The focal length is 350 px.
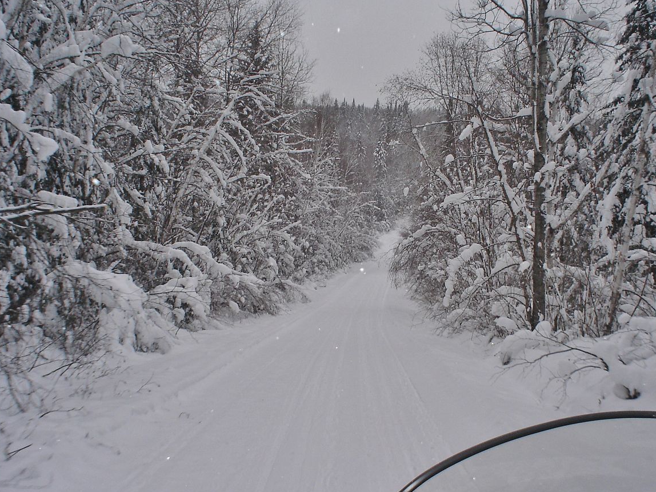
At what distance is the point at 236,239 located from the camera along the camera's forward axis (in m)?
10.8

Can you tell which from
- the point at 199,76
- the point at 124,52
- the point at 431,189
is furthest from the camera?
the point at 431,189

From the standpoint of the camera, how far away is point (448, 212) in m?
9.45

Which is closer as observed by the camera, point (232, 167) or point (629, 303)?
point (629, 303)

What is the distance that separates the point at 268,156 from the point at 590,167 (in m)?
9.01

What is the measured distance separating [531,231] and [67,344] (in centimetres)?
741

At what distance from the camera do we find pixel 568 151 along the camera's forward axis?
6.71 metres

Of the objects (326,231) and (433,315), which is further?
(326,231)

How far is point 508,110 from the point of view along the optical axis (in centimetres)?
816

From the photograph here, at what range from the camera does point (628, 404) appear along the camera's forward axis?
2.73 metres

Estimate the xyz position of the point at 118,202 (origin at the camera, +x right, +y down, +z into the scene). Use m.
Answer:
(-3.49, -0.72, 6.26)

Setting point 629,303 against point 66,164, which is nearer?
point 629,303

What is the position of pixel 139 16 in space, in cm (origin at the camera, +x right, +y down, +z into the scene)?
(-348, -428, 716)

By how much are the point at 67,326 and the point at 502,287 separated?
270 inches

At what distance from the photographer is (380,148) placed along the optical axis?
53411mm

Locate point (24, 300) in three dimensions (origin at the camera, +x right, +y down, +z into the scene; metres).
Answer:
(-3.39, 0.63, 4.22)

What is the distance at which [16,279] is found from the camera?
4417 millimetres

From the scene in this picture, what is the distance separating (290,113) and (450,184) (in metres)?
7.29

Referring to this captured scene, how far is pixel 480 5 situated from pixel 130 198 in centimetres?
761

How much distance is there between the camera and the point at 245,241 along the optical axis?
1157 centimetres

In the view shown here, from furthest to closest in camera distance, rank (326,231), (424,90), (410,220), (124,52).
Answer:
(326,231) → (410,220) → (424,90) → (124,52)

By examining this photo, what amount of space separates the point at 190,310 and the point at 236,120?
5.18m

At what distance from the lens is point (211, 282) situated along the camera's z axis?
882 cm
